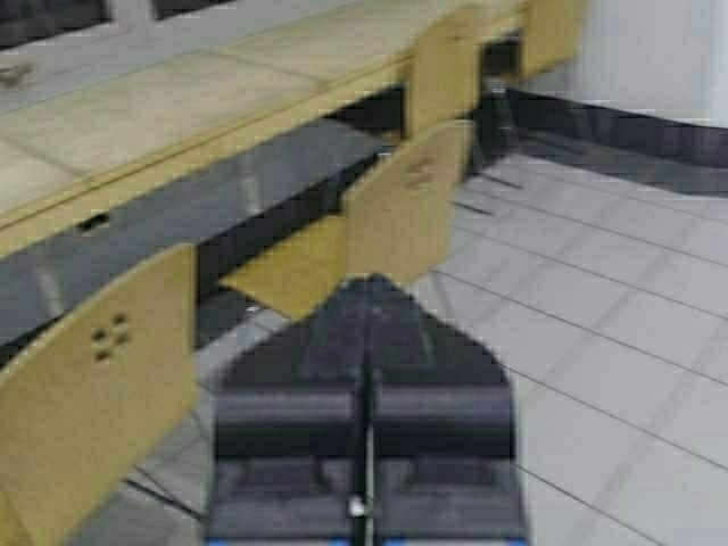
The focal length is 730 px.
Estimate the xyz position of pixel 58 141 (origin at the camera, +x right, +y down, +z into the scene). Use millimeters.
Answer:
(-703, -243, 1528)

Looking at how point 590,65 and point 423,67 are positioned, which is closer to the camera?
point 423,67

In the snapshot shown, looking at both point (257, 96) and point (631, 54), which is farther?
point (631, 54)

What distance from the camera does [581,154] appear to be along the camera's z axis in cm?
287.1

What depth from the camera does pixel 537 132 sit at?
10.012ft

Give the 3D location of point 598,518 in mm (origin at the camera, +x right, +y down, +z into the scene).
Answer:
(400, 515, 1447)

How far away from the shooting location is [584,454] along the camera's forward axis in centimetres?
158.8

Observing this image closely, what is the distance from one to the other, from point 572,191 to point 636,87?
18.91 inches

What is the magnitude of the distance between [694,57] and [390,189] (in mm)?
1723

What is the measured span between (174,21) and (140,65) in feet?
0.776

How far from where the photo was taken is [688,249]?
2246mm

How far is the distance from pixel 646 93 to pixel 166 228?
1.769m

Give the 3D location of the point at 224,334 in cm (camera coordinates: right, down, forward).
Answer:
(-48.3, 21.9, 207.8)

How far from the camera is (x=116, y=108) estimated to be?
168.4cm

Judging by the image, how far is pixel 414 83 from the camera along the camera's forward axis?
2.086 metres

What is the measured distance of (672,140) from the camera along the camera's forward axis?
8.954 ft

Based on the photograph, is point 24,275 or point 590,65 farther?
point 590,65

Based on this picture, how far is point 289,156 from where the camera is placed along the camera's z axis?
2.281m

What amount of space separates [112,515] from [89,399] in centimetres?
72.6

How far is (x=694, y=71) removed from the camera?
101.24 inches

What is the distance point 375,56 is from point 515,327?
0.814 m
